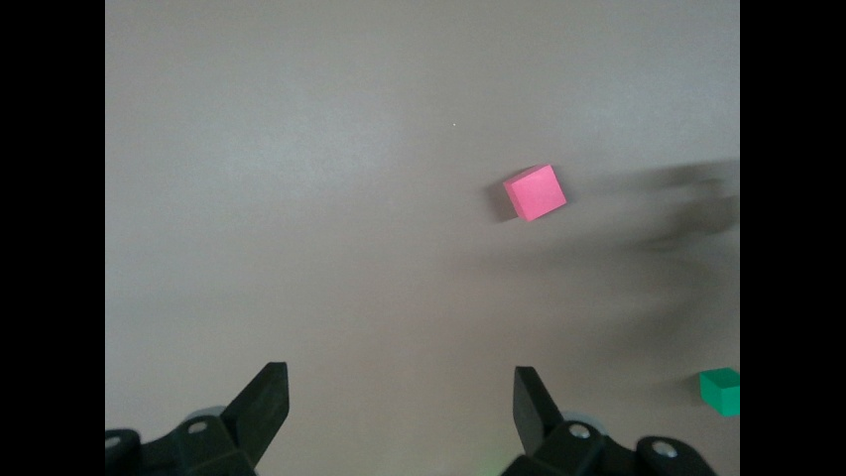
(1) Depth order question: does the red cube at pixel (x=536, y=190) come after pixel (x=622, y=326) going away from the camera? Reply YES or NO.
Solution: NO
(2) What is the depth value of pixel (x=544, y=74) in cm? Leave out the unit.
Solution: 55.6
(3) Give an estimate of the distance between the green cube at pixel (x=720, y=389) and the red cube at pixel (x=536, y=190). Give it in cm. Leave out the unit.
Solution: 43.7
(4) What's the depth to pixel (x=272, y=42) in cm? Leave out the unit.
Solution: 55.4
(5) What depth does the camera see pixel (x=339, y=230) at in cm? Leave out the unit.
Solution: 60.4
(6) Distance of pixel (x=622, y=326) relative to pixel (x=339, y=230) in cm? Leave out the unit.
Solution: 48.3
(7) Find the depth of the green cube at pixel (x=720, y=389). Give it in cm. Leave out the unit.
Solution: 59.6
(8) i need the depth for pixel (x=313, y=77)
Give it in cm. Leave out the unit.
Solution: 56.2
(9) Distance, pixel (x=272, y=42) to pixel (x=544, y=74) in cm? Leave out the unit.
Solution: 39.8
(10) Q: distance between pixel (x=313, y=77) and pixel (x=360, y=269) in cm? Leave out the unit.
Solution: 29.6
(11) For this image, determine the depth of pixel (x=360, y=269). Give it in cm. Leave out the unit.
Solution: 61.5
